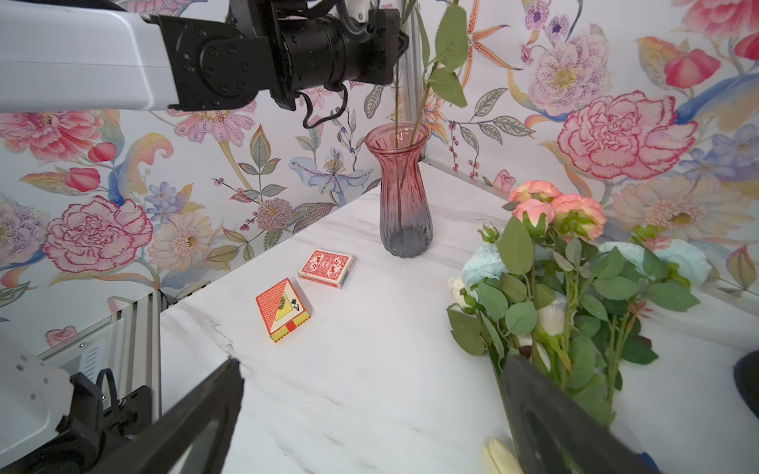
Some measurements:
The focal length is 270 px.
So, are my fingers currently right of the vase located at [404, 209]? Answer yes or no.
No.
Destination is the white tulip located at [502, 459]. Moving the vase located at [404, 209] there: closer to the camera or farther from the camera?
Closer.
Camera stays still; the white tulip located at [502, 459] moves. Right or left to be horizontally centred?
Left.
To be placed on the white tulip located at [502, 459], does the vase located at [404, 209] have to go down or up in the frame?
Down.
